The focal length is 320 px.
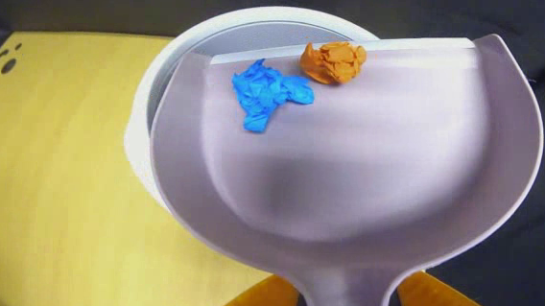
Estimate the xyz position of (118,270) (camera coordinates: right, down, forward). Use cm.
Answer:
(-24.0, 19.6, 38.8)

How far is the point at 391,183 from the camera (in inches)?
5.91

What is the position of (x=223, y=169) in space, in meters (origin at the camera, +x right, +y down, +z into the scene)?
(-0.029, 0.011, 0.178)

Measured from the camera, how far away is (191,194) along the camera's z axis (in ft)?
0.50

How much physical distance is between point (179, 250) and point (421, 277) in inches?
15.02

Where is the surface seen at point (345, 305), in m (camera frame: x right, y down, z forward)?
(0.023, 0.065, 0.099)

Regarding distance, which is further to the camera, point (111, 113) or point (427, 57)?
point (111, 113)

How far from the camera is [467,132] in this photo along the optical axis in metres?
0.14

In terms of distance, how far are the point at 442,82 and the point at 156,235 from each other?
1.394 feet

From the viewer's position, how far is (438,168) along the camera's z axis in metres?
0.14

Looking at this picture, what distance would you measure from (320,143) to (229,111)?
6.4 centimetres

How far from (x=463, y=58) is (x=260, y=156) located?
0.470 ft

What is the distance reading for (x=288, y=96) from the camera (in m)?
0.18

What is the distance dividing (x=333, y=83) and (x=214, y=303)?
38.8cm

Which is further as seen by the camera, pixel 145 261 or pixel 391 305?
pixel 145 261

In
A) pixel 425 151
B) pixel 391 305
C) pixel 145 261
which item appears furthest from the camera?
pixel 145 261

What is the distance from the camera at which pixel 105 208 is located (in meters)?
0.42

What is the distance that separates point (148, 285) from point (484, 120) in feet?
1.51

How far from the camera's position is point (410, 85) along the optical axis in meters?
0.16

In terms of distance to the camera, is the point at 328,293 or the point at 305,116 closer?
the point at 328,293

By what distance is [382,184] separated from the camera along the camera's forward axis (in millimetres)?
151

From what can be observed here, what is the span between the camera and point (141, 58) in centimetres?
52.4

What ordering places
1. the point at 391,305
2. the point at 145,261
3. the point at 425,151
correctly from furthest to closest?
1. the point at 145,261
2. the point at 425,151
3. the point at 391,305
